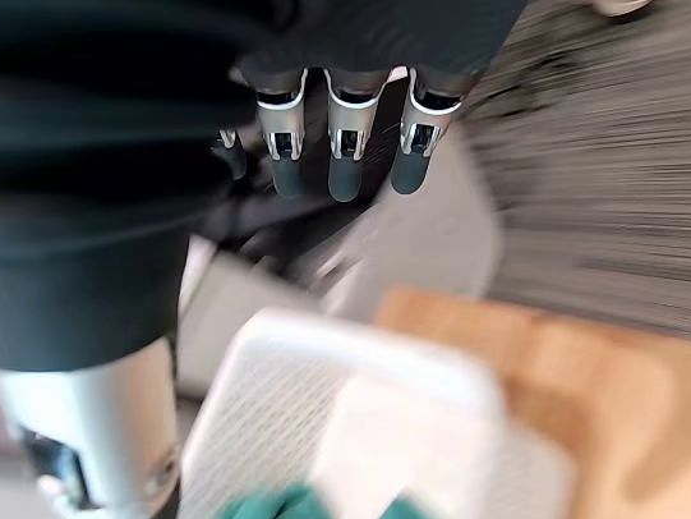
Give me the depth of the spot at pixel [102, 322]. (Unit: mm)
approx. 57 millimetres

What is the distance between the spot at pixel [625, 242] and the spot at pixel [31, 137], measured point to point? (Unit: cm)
approx. 104.2 centimetres

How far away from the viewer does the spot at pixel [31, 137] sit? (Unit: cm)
approx. 4.2 centimetres

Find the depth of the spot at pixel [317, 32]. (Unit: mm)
approx. 65 millimetres

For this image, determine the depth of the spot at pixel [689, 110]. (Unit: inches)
approx. 35.0 inches

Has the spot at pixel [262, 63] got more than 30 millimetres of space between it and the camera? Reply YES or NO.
YES

